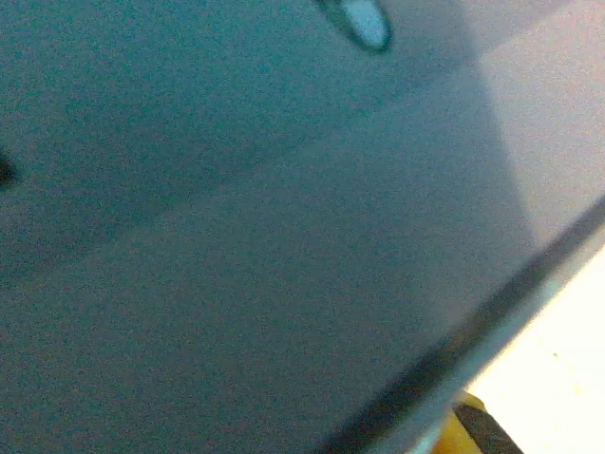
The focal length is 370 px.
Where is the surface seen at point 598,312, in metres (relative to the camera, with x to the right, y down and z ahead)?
(0.123, 0.035, 0.152)

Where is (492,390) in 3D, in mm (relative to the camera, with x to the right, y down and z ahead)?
(67, 58, 129)

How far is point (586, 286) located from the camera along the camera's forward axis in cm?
15.2

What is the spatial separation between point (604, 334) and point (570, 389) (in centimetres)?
3.0

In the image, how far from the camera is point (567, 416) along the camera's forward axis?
0.137m

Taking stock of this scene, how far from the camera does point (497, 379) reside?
131mm

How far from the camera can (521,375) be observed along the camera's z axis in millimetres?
134

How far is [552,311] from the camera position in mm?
144

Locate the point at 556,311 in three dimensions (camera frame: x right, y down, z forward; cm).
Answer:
(10.0, 3.3, 14.5)

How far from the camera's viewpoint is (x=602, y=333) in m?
0.151

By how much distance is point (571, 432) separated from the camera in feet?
0.448

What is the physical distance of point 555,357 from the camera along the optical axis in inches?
5.54

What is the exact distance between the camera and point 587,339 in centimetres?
14.7
